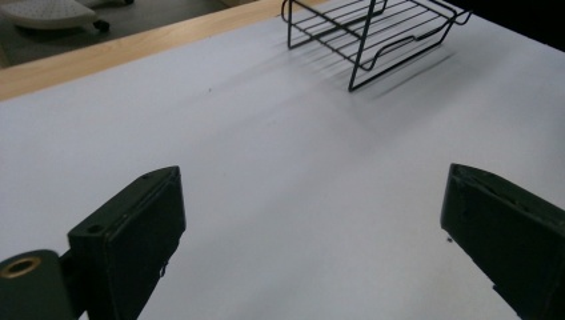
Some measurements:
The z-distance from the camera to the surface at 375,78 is 0.340 metres.
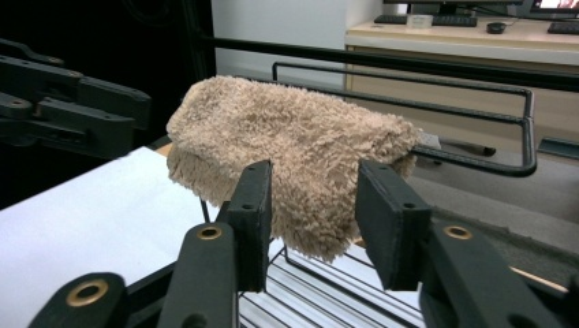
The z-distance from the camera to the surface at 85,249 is 0.431 metres.
